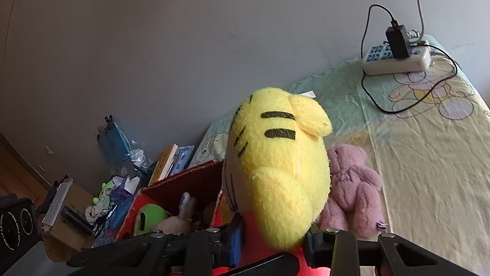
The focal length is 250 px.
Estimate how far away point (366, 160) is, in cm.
39.7
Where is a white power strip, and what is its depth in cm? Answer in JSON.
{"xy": [378, 61], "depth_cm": 51.2}
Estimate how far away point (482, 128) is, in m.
0.29
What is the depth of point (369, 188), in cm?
31.9
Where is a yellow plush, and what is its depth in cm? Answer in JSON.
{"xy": [276, 171], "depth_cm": 10.6}
